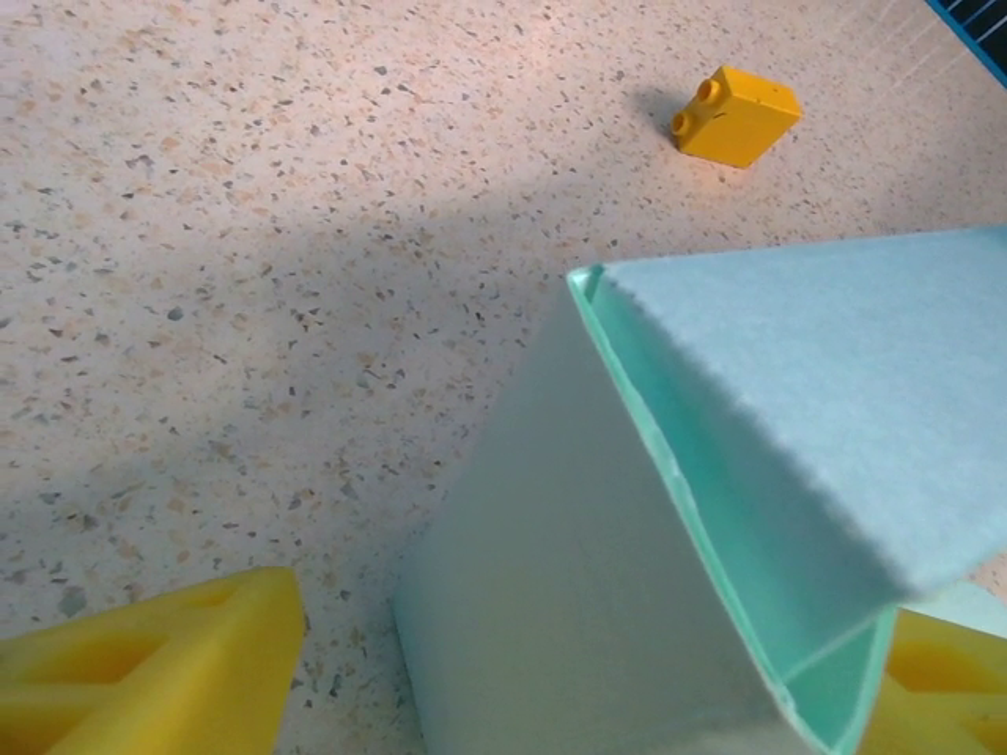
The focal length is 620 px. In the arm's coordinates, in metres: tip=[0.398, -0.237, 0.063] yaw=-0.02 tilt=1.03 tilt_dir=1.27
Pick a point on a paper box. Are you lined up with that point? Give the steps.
Paper box: pixel (630, 598)
Where the gripper would land, going straight down: (511, 601)
Error right in the image ≈ -0.003 m
Error up in the image ≈ -0.005 m
Image right, in the arm's axes = (cos(yaw), sin(yaw)) = (cos(-0.02), sin(-0.02)) = (1.000, -0.020)
Image up, in the arm's axes = (-sin(yaw), cos(yaw)) = (0.020, 1.000)
Move = error right × image right + error up × image up = -0.003 × (1.000, -0.020) + (-0.005) × (0.020, 1.000) = (-0.003, -0.005) m
New position = tip + move = (0.398, -0.237) + (-0.003, -0.005) = (0.395, -0.242) m
Length of the move = √((-0.003)² + (-0.005)²) = 0.006 m
Lined up (within 0.02 m)? 0.006 < 0.02, so yes
